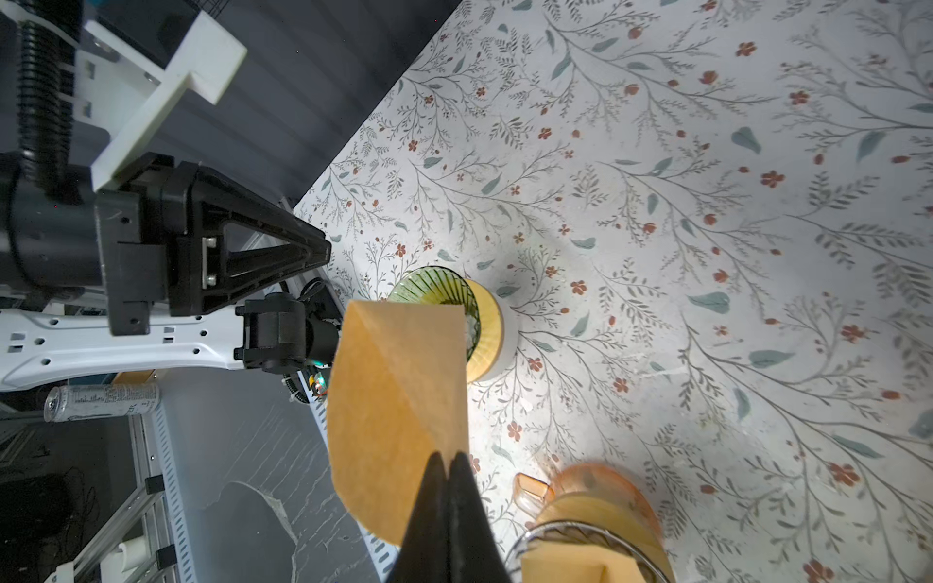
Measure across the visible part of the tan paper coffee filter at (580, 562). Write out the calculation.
Physical size ≈ 6.6 cm
Opposite edges: (521, 562), (635, 562)
Size in pixels = 635 − 521 = 114 px
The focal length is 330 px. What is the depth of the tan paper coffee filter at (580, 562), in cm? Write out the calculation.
Distance from the camera = focal length × physical size ÷ size in pixels = 330 × 6.6 ÷ 114 = 19.1 cm
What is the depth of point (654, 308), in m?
0.337
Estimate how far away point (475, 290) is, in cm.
31.8
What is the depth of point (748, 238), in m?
0.315
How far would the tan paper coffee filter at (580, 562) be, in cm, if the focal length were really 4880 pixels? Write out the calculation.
Distance from the camera = focal length × physical size ÷ size in pixels = 4880 × 6.6 ÷ 114 = 282.5 cm
